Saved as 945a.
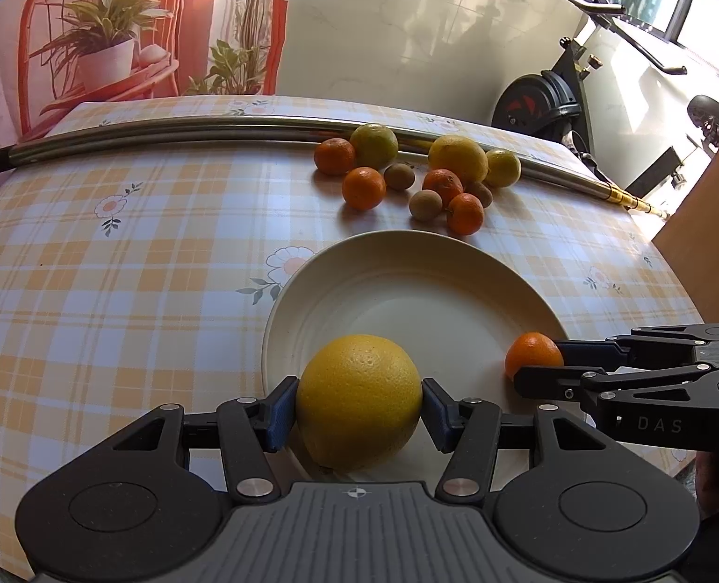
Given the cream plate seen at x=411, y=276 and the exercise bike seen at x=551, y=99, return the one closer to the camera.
The cream plate.
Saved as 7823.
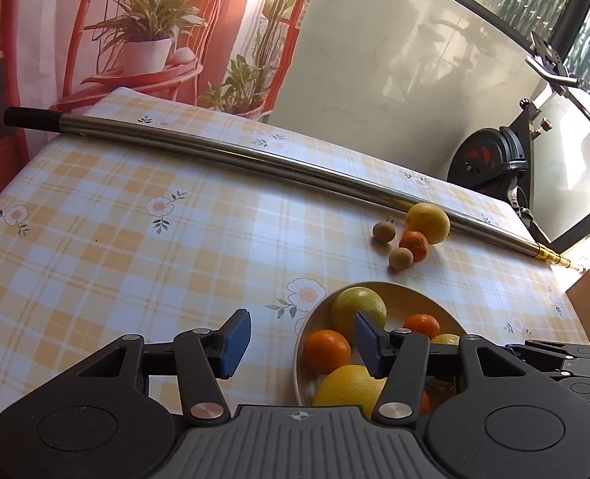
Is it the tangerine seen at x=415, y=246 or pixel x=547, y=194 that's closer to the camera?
The tangerine seen at x=415, y=246, I think.
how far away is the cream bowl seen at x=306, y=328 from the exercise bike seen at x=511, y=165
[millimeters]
Best guess: 1234 mm.
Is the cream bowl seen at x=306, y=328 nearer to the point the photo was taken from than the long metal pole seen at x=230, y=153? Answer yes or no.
yes
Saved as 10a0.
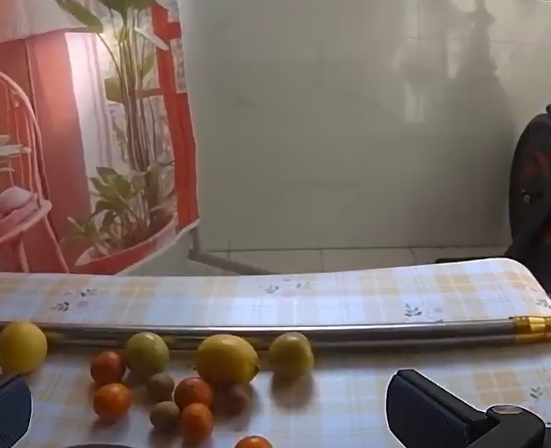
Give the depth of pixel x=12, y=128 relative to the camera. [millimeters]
Looks like 981 mm.
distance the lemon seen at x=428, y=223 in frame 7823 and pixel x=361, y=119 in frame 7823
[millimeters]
Just about 1238 mm.
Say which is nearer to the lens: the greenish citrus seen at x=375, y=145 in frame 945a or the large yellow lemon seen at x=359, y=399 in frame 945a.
The large yellow lemon is in front.
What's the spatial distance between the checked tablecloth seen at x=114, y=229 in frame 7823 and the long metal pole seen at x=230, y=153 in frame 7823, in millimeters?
Close to 177 mm.
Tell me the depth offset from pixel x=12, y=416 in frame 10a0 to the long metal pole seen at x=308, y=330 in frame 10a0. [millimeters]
Estimated 468 mm.
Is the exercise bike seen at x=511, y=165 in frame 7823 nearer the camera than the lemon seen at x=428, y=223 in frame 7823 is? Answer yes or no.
no
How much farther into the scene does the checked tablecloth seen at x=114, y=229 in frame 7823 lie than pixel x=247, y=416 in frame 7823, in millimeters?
215 mm farther.
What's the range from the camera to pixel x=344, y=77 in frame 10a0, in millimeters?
Depth: 1563 mm.
